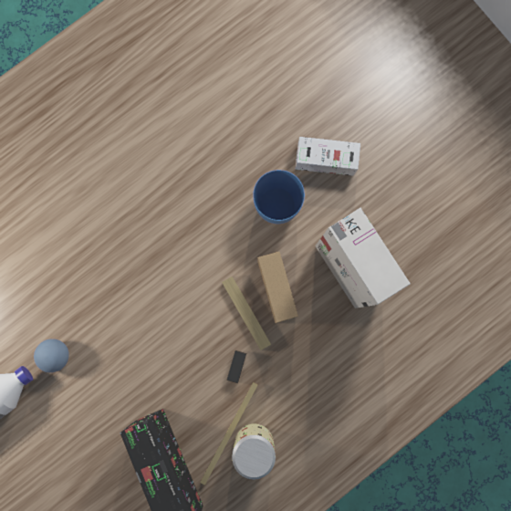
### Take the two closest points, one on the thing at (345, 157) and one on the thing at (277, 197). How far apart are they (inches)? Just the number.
1.3

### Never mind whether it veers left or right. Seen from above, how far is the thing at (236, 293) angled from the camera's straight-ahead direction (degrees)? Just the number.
27

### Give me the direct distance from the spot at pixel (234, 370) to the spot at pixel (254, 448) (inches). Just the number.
6.0

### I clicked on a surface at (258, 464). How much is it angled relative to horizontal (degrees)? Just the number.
0

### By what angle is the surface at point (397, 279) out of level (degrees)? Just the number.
0

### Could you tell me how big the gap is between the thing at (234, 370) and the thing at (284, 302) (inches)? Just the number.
2.8

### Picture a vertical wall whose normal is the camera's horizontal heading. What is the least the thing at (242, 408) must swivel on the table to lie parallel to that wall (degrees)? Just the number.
62

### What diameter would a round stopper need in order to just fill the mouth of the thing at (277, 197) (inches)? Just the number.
3.2

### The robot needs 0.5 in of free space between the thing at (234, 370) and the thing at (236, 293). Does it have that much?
Yes

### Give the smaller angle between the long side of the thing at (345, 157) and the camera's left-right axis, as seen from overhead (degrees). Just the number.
7

